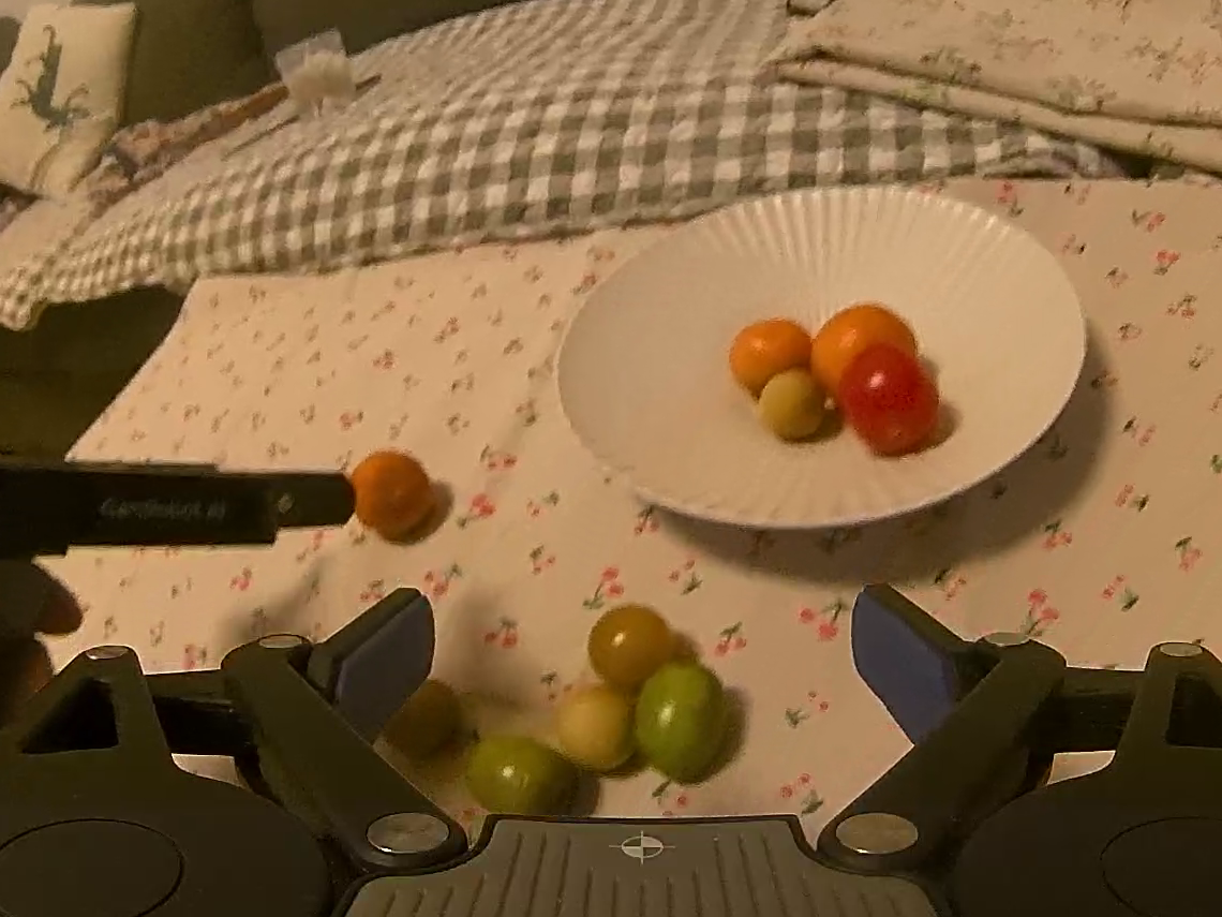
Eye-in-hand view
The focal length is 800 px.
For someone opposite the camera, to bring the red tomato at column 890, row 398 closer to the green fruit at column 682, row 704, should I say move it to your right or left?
Right.
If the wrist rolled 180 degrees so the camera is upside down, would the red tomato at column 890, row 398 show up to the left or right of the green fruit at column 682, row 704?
Left.
